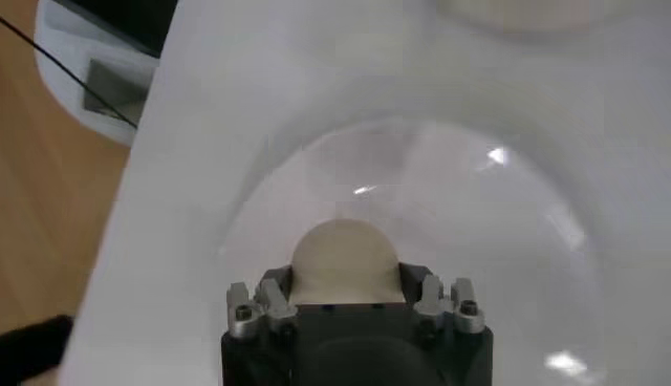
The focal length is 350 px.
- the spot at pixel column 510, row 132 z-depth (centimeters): 30.9
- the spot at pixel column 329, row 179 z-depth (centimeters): 28.9
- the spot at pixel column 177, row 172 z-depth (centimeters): 30.6
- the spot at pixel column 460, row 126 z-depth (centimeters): 30.9
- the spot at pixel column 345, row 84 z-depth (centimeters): 31.1
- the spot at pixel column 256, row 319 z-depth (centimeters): 14.6
